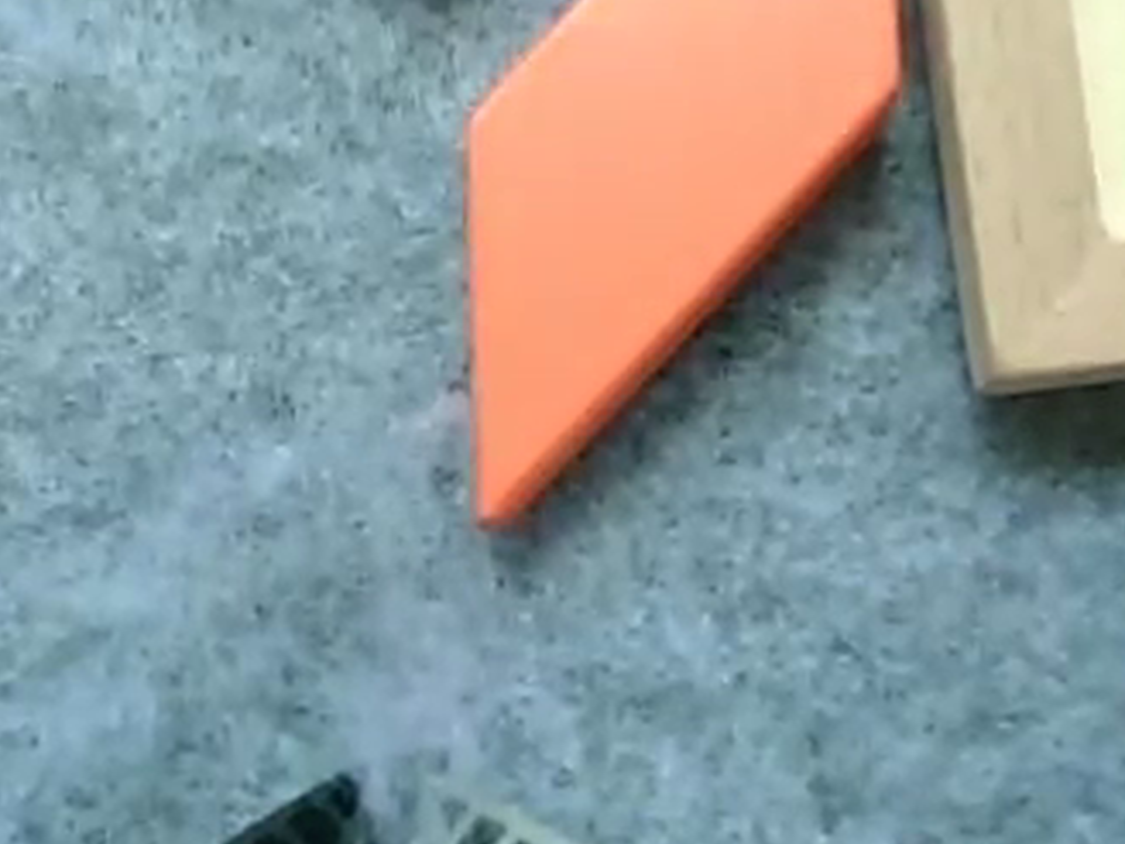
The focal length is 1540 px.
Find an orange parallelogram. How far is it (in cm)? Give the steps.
Pixel: (687, 132)
Edges: (555, 20), (788, 228)
Span in the image = sqrt((788 - 555)**2 + (228 - 20)**2) = 312 px
True span ~ 2.6 cm
Depth = focal length * true span / span in the image = 1540 * 2.6 / 312 = 12.8 cm
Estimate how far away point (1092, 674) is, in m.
0.128
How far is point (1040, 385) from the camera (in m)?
0.124
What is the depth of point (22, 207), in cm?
14.4
